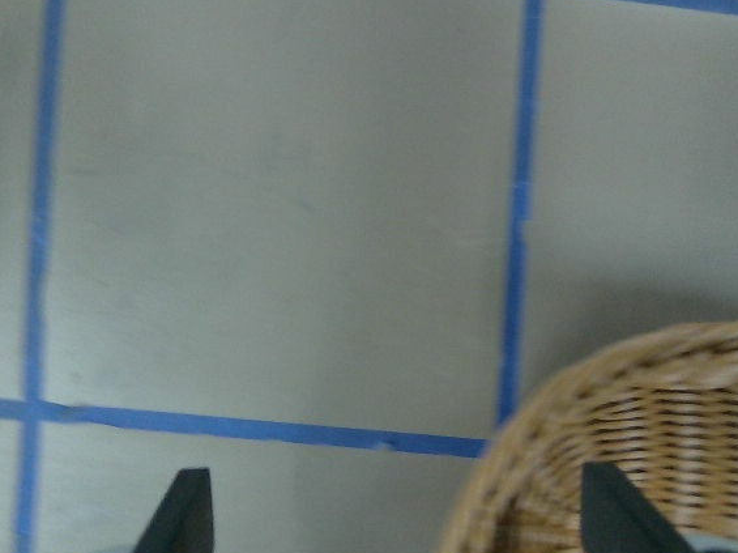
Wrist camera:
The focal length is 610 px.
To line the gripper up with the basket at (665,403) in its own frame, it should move 14.3 cm to the right and 2.8 cm down.
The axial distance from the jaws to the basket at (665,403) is 13.5 cm.
